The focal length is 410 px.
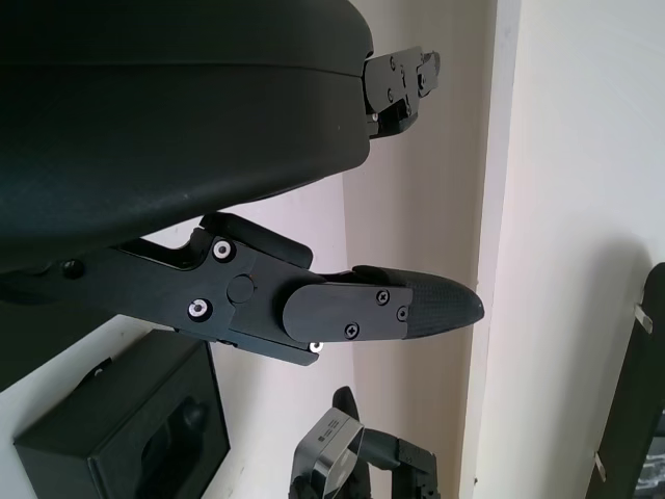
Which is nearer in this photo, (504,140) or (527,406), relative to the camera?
(504,140)

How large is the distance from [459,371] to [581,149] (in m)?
0.37

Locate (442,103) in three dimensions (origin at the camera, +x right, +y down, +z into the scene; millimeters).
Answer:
(138, -177, 507)

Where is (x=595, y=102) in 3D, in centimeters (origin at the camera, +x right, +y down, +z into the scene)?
(30.1, -16.3, 46.0)

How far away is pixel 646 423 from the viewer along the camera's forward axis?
1.790 ft

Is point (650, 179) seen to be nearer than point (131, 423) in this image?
No

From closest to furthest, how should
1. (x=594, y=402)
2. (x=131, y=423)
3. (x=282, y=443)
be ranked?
(x=131, y=423) → (x=282, y=443) → (x=594, y=402)

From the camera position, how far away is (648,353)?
53.4 cm

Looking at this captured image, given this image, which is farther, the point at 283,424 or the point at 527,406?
the point at 527,406

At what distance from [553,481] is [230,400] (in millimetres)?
655

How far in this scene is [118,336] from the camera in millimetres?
196

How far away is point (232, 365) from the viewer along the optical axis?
0.30 meters

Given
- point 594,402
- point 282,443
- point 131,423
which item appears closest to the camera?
point 131,423

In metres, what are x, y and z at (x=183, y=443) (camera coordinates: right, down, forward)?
(-0.073, 0.097, 0.199)

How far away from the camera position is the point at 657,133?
1.521 feet

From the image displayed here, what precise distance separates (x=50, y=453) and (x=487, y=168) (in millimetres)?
444

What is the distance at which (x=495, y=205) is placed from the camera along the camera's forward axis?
1.540 ft

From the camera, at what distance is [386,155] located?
21.83 inches

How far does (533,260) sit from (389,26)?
13.83 inches

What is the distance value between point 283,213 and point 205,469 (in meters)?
0.24

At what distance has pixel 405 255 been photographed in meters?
0.60

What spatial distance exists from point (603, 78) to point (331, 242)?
369 millimetres

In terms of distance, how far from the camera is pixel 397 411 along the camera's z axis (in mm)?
709
